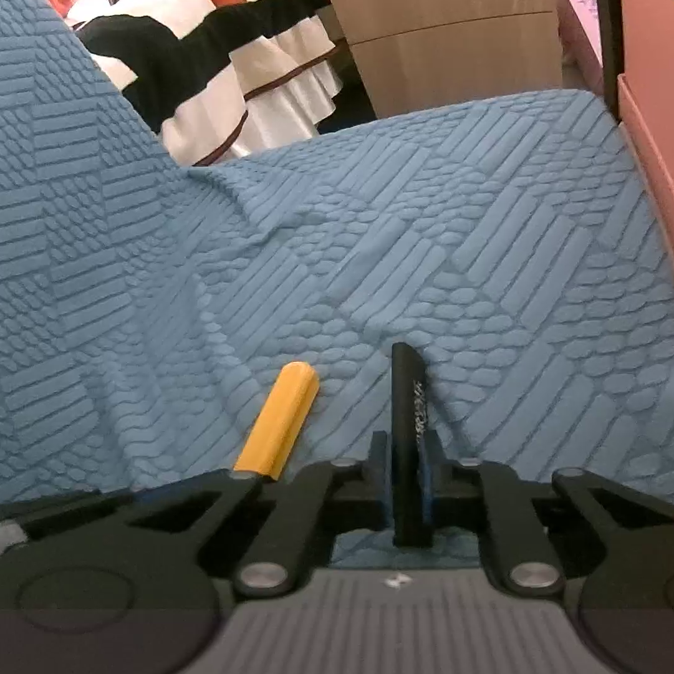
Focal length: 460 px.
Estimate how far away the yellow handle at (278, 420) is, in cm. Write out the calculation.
Real size ≈ 2.1 cm
Opposite edges: (260, 411), (301, 431)
Size in the image = √((301 - 260)² + (431 - 411)²) = 46 px
Distance = focal length · real size / size in the image = 460 · 2.1 / 46 = 21.0 cm
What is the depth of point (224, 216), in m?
0.34
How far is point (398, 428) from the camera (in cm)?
15.3
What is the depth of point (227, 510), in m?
0.07
